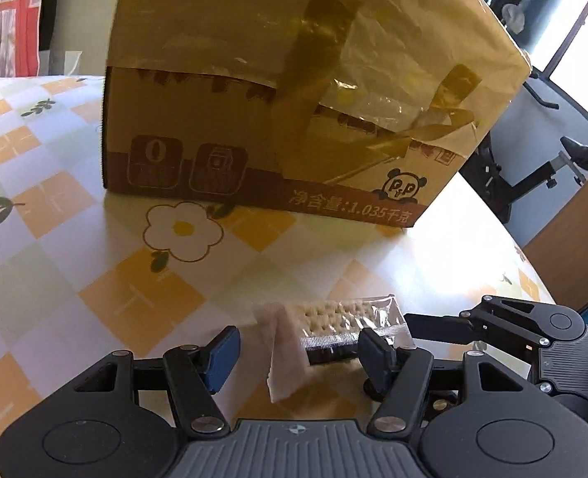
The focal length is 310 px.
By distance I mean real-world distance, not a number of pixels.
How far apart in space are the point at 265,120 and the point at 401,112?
94 millimetres

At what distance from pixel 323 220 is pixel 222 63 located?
15.8 cm

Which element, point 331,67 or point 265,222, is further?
point 265,222

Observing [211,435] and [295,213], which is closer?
[211,435]

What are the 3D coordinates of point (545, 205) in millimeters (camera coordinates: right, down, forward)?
(1165, -183, 1084)

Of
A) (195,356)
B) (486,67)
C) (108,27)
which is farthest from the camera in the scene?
(108,27)

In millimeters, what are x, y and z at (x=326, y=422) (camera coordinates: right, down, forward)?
(7, 40, 59)

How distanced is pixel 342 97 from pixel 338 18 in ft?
0.17

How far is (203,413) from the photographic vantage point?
63 millimetres

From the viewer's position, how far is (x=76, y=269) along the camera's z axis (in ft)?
0.50

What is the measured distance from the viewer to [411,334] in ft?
0.67

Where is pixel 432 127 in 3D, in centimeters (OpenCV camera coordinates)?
(10.3, -8.6, 20.8)

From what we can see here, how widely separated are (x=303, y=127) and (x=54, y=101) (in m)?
0.31

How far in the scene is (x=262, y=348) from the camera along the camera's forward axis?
0.550 feet

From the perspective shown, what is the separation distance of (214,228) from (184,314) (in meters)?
0.07

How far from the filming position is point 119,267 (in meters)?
0.17

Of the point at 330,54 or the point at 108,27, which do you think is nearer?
the point at 330,54

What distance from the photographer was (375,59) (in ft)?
0.54

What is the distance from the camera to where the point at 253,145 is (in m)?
0.20

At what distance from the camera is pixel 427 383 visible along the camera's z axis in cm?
7.5

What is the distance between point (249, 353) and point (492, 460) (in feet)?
0.46

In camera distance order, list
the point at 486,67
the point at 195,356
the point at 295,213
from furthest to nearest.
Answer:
the point at 295,213, the point at 486,67, the point at 195,356

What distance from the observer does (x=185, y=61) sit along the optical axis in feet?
0.48
